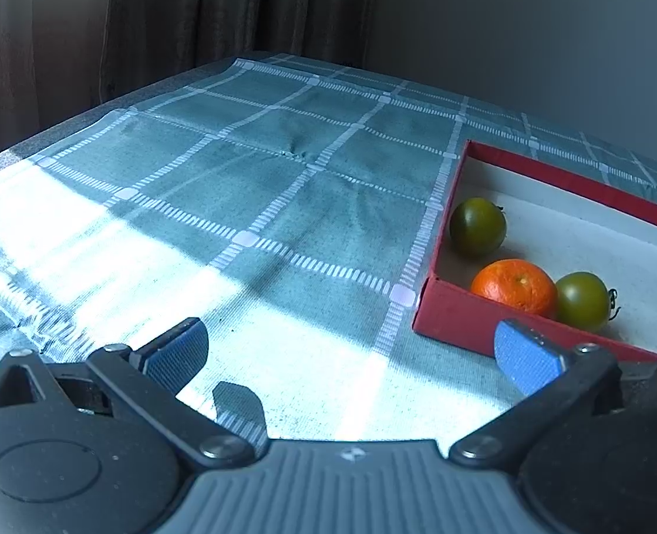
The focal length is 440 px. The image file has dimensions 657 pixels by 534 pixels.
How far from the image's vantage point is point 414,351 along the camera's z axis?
195 millimetres

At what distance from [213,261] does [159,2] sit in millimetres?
722

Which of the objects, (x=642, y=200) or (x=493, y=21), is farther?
(x=493, y=21)

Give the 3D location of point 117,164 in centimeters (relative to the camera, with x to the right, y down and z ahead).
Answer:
(-15.4, -7.0, 28.5)

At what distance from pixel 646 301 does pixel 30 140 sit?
0.492 metres

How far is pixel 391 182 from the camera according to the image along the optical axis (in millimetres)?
317

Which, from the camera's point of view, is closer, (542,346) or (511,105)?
(542,346)

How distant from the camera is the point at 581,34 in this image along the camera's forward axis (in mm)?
874

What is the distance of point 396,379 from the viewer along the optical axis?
0.179 metres

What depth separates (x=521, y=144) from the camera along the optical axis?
17.38 inches

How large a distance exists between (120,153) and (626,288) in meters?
0.378

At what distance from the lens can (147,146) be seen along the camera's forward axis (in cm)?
31.2

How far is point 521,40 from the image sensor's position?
973 millimetres

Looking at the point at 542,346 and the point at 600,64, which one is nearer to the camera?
the point at 542,346

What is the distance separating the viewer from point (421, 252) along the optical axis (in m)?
0.252

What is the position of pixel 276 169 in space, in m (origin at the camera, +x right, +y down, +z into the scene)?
(-0.038, -0.069, 0.307)

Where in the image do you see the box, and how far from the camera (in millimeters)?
(458, 324), 187 millimeters

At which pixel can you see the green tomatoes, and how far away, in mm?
(477, 227), 236 mm

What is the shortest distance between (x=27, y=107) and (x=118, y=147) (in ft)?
1.424
